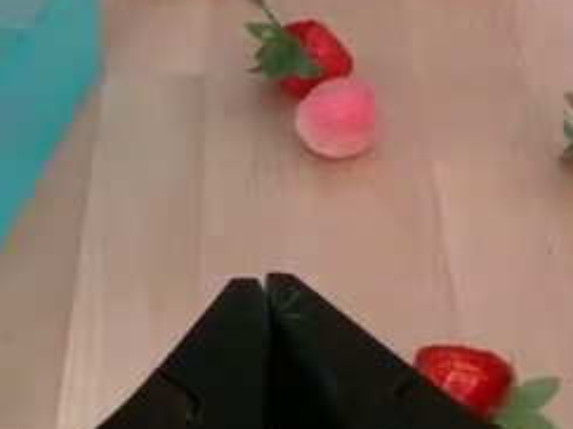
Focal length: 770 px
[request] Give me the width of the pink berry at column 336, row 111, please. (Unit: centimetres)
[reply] It's about 3.3cm across.
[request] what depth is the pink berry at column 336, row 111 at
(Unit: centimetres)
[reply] I'd estimate 30.2cm.
